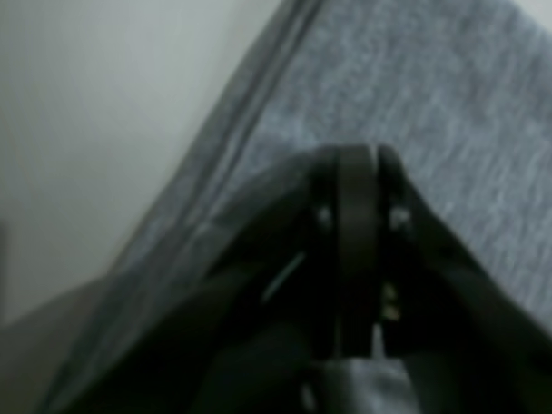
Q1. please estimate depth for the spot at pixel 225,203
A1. 0.120 m

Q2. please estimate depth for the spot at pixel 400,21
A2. 0.120 m

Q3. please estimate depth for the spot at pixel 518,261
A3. 0.126 m

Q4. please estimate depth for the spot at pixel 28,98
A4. 0.120 m

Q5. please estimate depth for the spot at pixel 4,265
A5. 0.119 m

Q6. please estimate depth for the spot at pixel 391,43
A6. 0.120 m

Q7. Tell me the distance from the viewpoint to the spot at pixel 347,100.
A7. 0.120 m

